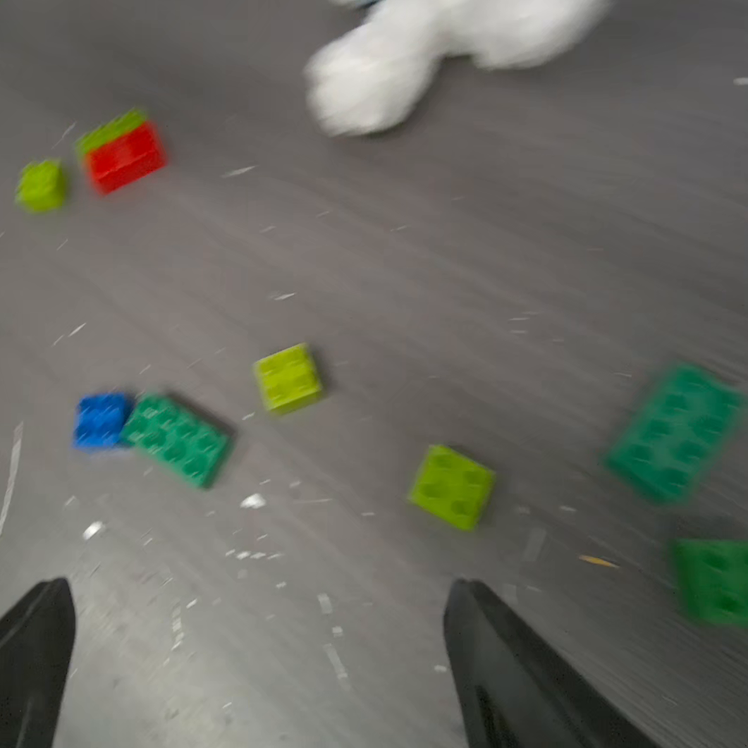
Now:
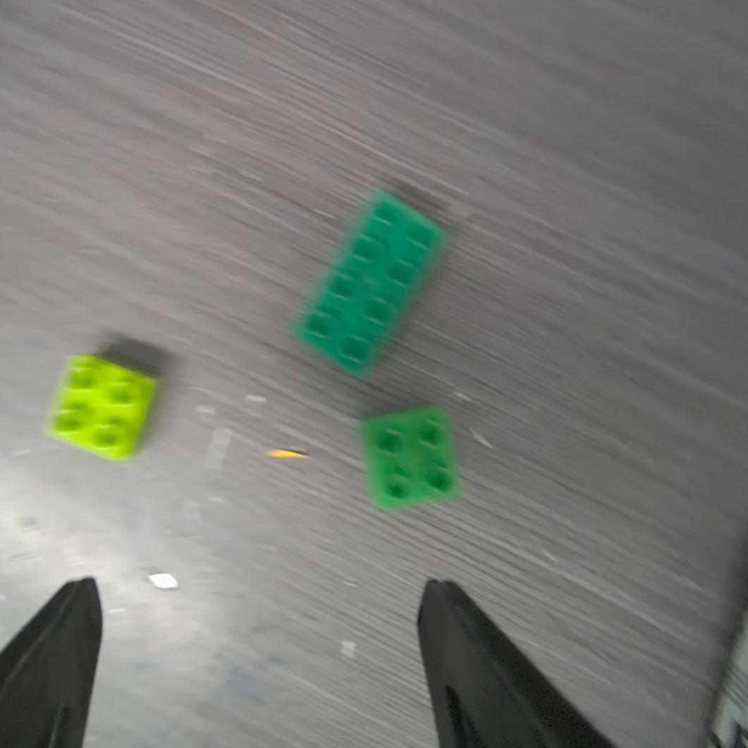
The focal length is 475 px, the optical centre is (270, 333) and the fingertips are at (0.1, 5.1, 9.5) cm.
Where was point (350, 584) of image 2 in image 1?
[670, 701]
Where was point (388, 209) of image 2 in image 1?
[694, 376]
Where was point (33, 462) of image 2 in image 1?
[377, 524]
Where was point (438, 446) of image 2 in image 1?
out of view
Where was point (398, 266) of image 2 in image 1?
[712, 420]
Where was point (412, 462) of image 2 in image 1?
[741, 583]
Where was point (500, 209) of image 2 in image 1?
out of view
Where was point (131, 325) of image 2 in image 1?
[461, 434]
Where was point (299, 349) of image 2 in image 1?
[605, 475]
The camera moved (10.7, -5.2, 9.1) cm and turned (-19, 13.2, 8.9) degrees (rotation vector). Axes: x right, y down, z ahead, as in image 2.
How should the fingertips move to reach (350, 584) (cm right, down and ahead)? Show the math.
Match in image 1: (670, 701)
Lens distortion: small
Without the rotation = (670, 701) rotated by (19, -13.2, -8.9) degrees = (499, 425)
Shift in y = 425 - 584 = -159 px
Pixels from centre = 425 - 333 = 92 px
Depth = (focal length × move down - pixels from centre × move ahead) / shift = (475 × (-5.2) - 92 × 9.1) / (-159) = (-2470 - 837.2) / (-159) = -3307.2 / (-159) = 20.8 cm
Right of the camera ≈ 3.5 cm
Down from the camera ≈ 10.2 cm
Offset = (right, down, depth) - fingertips = (3.5, 10.2, 20.8) - (0.1, 5.1, 9.5) = (3.4, 5.1, 11.3) cm
Would the fingertips close on that exact spot? no
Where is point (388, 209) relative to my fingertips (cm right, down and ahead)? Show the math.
Match in image 1: (694, 376)
Lens distortion: small
Without the rotation = (694, 376) rotated by (19, -13.2, -8.9) degrees = (531, 170)
Shift in x = 531 - 388 = 143 px
Pixels from centre = 531 - 270 = 261 px
Depth = (focal length × move right - pixels from centre × move ahead) / shift = (475 × 10.7 - 261 × 9.1) / 143 = (5082.5 - 2375.1) / 143 = 2707.4 / 143 = 18.9 cm
Right of the camera ≈ 4.7 cm
Down from the camera ≈ -4.6 cm
Offset = (right, down, depth) - fingertips = (4.7, -4.6, 18.9) - (0.1, 5.1, 9.5) = (4.6, -9.7, 9.4) cm
Would the fingertips close on that exact spot? no
